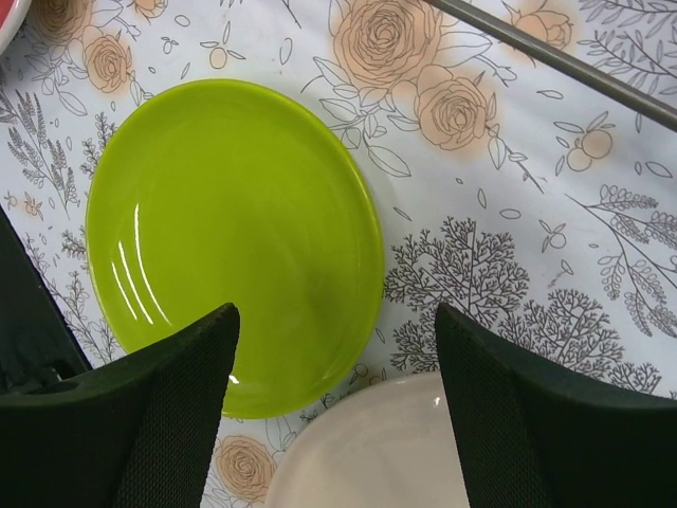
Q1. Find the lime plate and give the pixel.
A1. [234, 242]

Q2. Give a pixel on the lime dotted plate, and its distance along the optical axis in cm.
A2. I don't see a lime dotted plate.

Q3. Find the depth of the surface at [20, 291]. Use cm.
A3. I'd estimate 25.3 cm.

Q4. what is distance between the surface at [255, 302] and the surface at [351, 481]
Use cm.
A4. The distance is about 9.4 cm.

